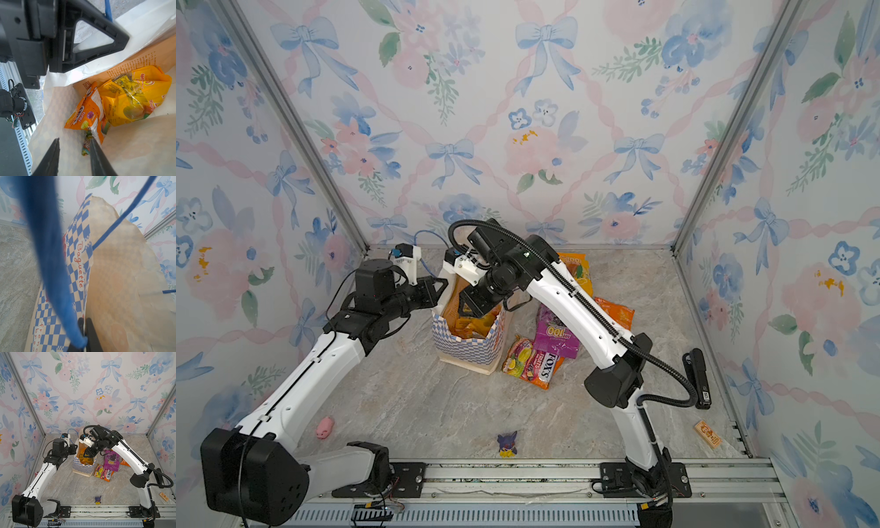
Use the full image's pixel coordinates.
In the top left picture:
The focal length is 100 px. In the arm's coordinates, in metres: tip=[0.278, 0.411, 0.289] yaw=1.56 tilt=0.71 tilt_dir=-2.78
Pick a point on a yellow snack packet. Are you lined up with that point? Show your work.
Yellow snack packet: pixel (138, 97)
Where the gripper would land if lowered vertically: (89, 125)
Offset right in the image ~ 0.109 m
Offset up in the image ~ 0.053 m
Image right, in the arm's axes = (cos(yaw), sin(yaw)) = (cos(1.56), sin(1.56)) = (0.011, 1.000)
Image up, in the arm's axes = (-sin(yaw), cos(yaw)) = (-1.000, 0.011)
Move = offset right * image right + offset up * image up = 0.109 * (0.011, 1.000) + 0.053 * (-1.000, 0.011) = (-0.052, 0.110) m
Target = tip + move = (0.278, 0.411) + (-0.052, 0.110) = (0.226, 0.521) m
Length of the move = sqrt((-0.052)**2 + 0.110**2) = 0.122 m
Lined up (within 0.02 m)? 0.122 >= 0.02, so no
